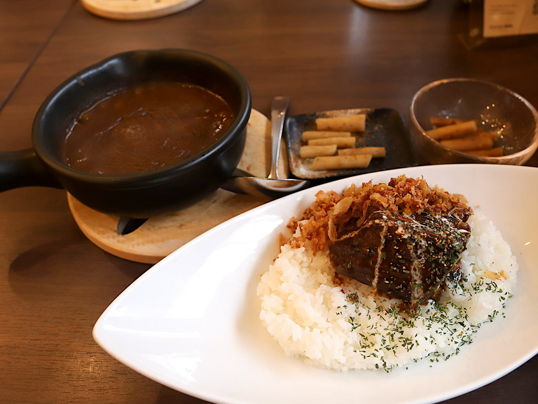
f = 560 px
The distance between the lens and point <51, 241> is 42.6 centimetres.
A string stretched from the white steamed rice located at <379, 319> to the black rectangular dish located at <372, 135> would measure 18.2 centimetres.
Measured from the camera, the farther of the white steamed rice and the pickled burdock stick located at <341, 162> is the pickled burdock stick.
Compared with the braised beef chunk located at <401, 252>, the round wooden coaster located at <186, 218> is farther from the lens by 7.3 centimetres.
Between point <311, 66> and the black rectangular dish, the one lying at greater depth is point <311, 66>.
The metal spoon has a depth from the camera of 43.9 centimetres.
